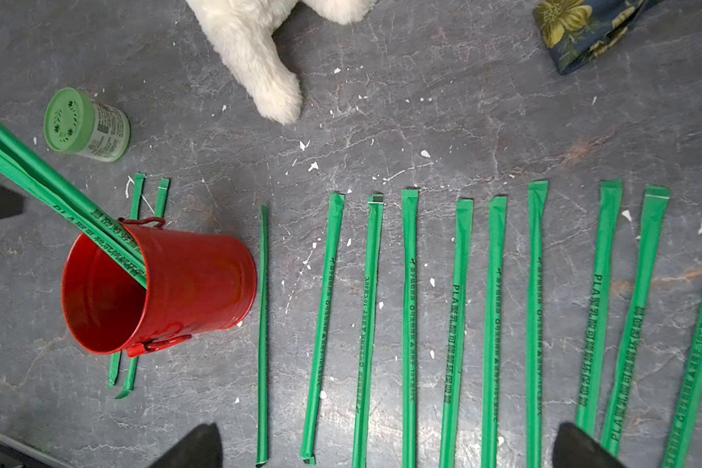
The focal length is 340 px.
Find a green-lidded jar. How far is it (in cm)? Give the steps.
Pixel: (87, 129)
Edge pixels: (81, 154), (93, 100)
Span in pixels = √((93 - 81)² + (154 - 100)²) = 55 px
Real span ≈ 5.8 cm
Depth = focal length · real span / span in pixels = 340 · 5.8 / 55 = 35.9 cm
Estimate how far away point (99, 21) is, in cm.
45.1
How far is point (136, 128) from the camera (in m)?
0.417
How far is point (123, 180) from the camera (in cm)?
41.7
